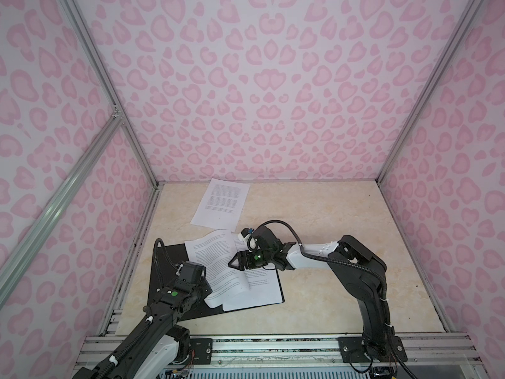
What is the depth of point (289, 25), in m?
0.770
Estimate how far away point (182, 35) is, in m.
0.784
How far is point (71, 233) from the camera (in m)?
0.734
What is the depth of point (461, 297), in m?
0.802
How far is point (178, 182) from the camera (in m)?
1.259
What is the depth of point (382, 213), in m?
1.107
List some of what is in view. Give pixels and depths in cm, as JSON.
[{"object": "aluminium frame diagonal bar", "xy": [18, 262], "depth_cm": 52.5}, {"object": "aluminium base rail", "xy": [228, 351], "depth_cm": 76.3}]
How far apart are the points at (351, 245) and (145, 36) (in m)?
0.905
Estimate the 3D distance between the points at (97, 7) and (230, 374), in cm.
118.4
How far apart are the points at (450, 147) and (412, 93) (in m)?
0.258
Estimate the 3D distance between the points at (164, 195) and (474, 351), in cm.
134.0
